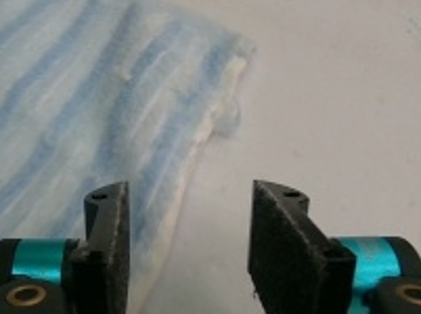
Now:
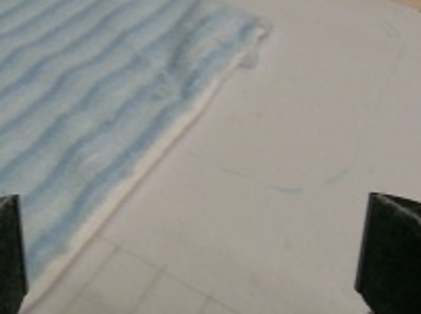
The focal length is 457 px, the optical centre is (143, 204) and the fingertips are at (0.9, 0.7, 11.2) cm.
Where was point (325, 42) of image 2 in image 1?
[337, 74]
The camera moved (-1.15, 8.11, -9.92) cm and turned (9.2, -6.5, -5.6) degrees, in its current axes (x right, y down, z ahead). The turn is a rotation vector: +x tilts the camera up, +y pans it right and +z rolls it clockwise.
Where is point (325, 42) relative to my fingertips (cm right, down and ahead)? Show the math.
Match in image 1: (337, 74)
Lens distortion: small
Corrected for the turn = (337, 74) rotated by (-9.2, 6.5, 5.6) degrees = (403, 168)
Disparity in y = 168 − 42 = 126 px
Pixels from centre = 168 − 204 = -36 px
Depth = (focal length × move down − pixels from centre × move ahead) ÷ disparity = (457 × 8.11 − (-36) × (-9.92)) ÷ 126 = (3706.27 − 357.12) ÷ 126 = 3349.15 ÷ 126 = 26.6 cm
Right of the camera = (x − centre x) × depth ÷ focal length = (325 − 143) × 26.6 ÷ 457 = 10.6 cm
Down from the camera = (y − centre y) × depth ÷ focal length = (42 − 204) × 26.6 ÷ 457 = -9.4 cm
From the fingertips = (right, down, depth) − fingertips = (10.6, -9.4, 26.6) − (0.9, 0.7, 11.2) = (9.7, -10.1, 15.4) cm
Would the fingertips close on that exact spot? no
